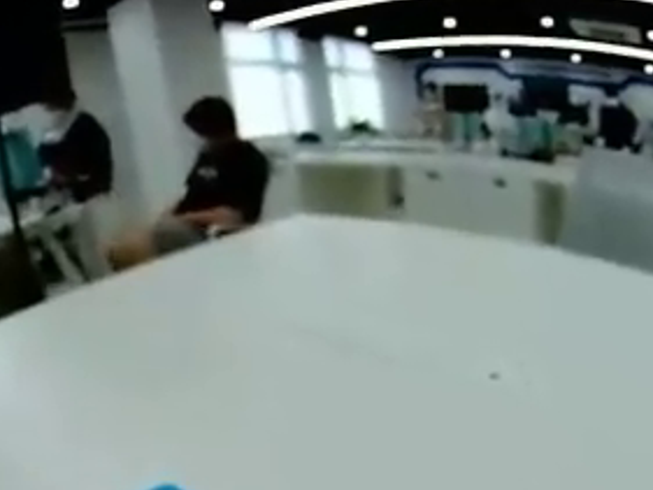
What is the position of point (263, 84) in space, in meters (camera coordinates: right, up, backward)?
(-0.599, 1.834, -5.370)

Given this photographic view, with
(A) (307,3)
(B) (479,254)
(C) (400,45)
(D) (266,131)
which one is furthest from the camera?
(C) (400,45)

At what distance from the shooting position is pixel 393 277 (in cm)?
75.6

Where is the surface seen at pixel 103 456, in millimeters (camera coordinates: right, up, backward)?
(-174, -165, -332)

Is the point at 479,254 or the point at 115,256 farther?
the point at 115,256

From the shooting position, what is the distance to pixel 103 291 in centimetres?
77.0

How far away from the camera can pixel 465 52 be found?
19.257 ft

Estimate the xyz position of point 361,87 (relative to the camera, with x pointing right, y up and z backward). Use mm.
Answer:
(562, 2143, -6448)

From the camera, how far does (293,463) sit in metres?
0.333

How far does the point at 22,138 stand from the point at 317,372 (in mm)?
1608

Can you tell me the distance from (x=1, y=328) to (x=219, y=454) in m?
0.510

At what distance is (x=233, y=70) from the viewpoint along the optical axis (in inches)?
199.03

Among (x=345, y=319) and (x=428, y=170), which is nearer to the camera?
(x=345, y=319)

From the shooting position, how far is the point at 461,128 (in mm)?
5250

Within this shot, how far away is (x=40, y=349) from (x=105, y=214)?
1877mm

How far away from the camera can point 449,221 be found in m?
2.697

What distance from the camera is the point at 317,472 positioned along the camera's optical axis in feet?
1.059

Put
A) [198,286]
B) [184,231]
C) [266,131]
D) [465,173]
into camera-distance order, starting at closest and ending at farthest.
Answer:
[198,286]
[184,231]
[465,173]
[266,131]

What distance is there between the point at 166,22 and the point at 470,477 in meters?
3.926

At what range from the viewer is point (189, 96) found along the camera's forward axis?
3.699 m

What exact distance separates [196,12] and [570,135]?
378.2cm

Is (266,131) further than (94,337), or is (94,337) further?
(266,131)

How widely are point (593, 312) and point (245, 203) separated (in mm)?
1767
